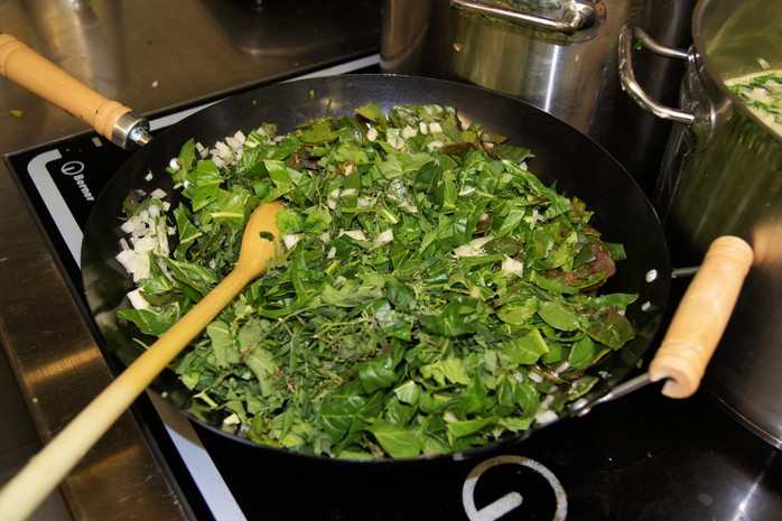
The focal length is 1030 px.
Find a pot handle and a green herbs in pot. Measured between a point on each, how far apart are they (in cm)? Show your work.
Pot handle: pixel (634, 83), depth ≈ 67.7 cm
Green herbs in pot: pixel (379, 287), depth ≈ 67.6 cm
Difference across the image ≈ 21.4 cm
Depth difference = 67.7 - 67.6 = 0.1 cm
Distance = √(difference across the image² + depth difference²) = √(21.4² + 0.1²) = 21.4 cm
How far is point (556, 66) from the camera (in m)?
0.77
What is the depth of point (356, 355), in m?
0.64
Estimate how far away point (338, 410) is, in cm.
61.8
